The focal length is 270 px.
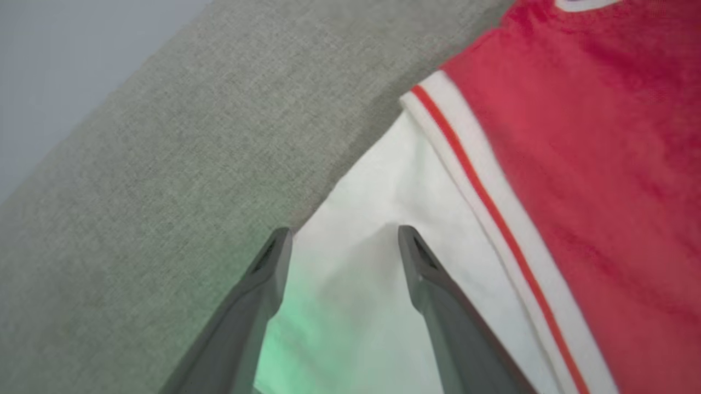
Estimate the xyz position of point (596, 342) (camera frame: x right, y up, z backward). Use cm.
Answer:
(10.5, -6.5, -10.8)

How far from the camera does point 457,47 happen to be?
5.46 inches

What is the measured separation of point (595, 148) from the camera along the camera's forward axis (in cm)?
12.2

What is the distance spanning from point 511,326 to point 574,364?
3.0cm

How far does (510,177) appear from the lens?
0.396 ft

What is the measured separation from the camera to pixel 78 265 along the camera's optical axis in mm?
128

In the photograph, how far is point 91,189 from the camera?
134 millimetres

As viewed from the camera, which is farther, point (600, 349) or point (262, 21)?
point (262, 21)

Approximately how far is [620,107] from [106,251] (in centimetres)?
25.8

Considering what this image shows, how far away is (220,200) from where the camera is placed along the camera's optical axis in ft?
0.42

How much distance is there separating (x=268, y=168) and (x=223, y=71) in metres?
0.06

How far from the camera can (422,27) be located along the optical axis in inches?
5.58

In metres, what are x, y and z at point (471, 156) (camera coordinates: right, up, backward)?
(0.055, 0.015, -0.121)

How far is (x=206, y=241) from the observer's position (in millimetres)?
126

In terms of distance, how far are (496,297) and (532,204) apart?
0.147 ft

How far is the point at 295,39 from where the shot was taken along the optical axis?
0.472 ft

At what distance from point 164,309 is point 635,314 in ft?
0.68

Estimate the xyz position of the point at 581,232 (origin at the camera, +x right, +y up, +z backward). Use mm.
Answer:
(102, -19, -115)

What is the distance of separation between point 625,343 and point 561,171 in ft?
0.25
